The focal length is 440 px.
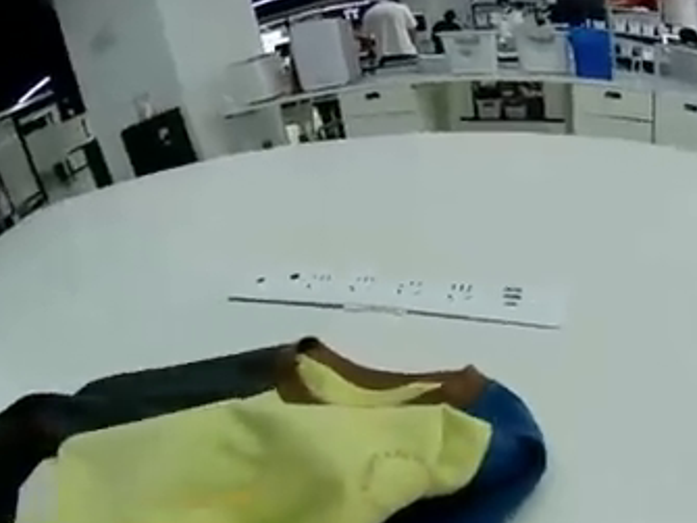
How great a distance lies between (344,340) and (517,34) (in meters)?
2.117

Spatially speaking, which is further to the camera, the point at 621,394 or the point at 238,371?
the point at 238,371

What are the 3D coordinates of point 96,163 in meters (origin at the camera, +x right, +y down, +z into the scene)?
(-1.917, -0.856, 2.970)

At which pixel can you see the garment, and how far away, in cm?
[265,488], 17.9 cm

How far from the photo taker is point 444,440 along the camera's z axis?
0.606 feet

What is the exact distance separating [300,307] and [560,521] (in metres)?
0.270

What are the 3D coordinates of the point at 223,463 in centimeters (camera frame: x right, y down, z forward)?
(-6.0, 9.4, 18.5)

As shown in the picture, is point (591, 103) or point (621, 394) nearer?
point (621, 394)

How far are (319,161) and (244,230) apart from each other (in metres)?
0.301

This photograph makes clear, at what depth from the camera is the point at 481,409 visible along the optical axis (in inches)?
8.92

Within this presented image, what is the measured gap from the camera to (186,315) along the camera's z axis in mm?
406

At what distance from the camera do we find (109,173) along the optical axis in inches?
116.07

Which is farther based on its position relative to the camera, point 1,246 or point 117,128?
point 117,128

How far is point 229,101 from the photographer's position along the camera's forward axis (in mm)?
2542

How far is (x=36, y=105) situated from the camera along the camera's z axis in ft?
15.273

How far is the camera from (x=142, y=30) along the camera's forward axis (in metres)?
2.251

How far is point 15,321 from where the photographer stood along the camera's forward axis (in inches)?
20.60

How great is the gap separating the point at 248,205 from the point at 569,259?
47.5cm
